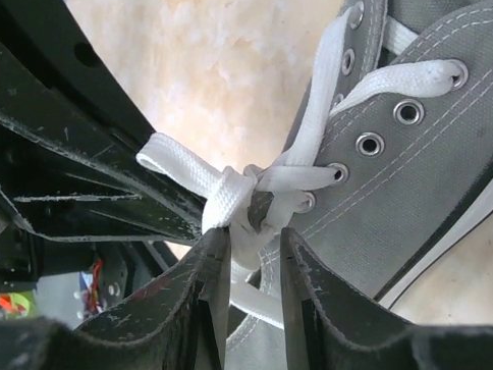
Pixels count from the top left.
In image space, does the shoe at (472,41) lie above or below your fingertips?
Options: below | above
above
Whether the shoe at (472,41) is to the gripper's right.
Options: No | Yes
Yes
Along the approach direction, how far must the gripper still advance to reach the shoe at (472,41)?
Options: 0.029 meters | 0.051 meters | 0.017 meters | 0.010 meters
0.029 meters
